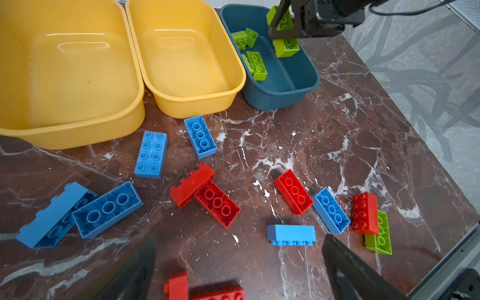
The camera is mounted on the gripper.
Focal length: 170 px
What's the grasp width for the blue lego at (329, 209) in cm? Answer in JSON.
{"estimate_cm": 3.9}

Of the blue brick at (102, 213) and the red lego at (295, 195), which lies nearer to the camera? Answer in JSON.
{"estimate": "blue brick"}

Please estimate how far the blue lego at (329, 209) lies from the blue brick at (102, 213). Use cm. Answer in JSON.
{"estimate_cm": 32.7}

